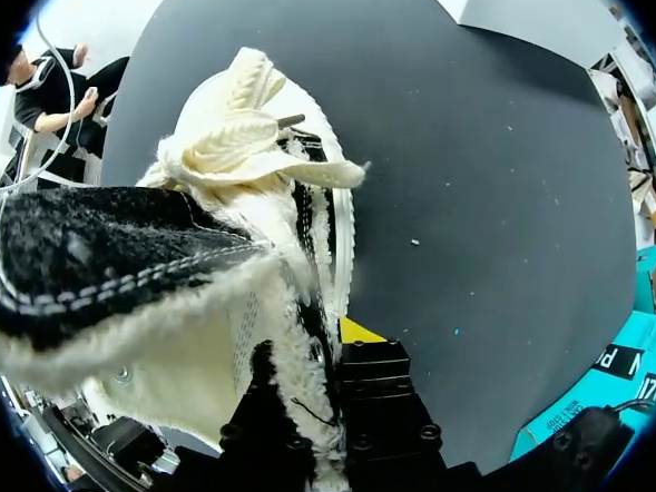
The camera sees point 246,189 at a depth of 6.9 centimeters.
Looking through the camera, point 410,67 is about 12.9 centimeters away.
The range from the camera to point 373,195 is 13.4 centimeters.
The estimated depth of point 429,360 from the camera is 13.1 centimeters.
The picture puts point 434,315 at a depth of 13.1 centimeters.
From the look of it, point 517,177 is 12.3 centimeters from the camera.
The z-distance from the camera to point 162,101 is 15.1 centimeters.
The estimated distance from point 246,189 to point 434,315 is 12.6 centimeters.
